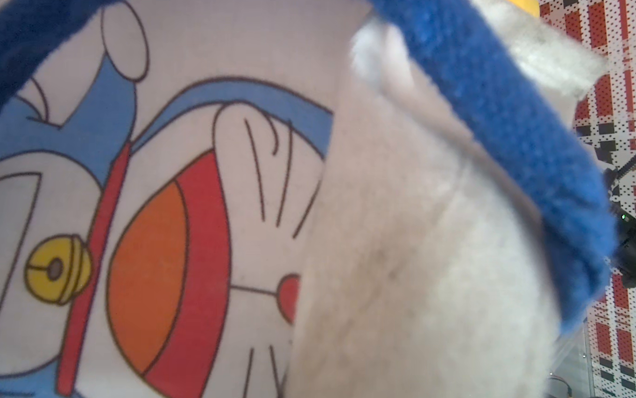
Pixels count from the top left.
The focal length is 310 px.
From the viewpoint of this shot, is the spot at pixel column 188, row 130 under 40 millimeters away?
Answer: no
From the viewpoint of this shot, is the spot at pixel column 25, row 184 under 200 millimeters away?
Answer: yes
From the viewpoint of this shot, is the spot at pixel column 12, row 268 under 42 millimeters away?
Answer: no
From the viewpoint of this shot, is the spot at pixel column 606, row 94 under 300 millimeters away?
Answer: no
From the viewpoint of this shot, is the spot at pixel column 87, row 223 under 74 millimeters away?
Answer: no
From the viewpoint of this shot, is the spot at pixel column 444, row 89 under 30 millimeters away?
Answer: no
